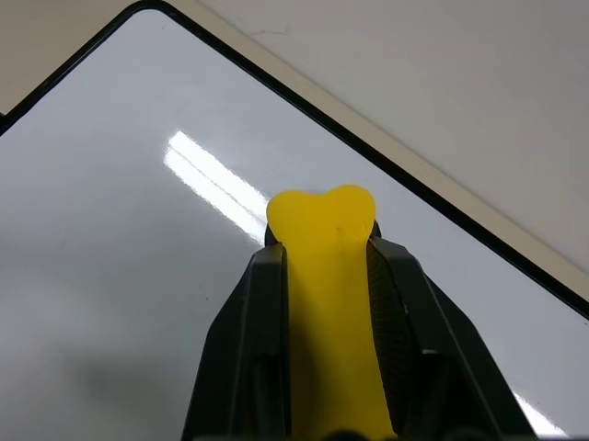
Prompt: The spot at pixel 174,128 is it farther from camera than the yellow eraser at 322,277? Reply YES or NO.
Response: YES

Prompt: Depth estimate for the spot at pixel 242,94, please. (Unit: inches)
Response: Looks like 5.1 inches.

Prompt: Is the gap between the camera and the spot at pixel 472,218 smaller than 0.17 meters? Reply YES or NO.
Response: YES

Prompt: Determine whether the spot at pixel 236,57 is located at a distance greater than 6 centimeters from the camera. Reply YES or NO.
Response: YES

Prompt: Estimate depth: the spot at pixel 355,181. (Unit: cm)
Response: Looks like 12.3 centimeters.

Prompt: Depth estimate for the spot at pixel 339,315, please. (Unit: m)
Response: Estimated at 0.093 meters.

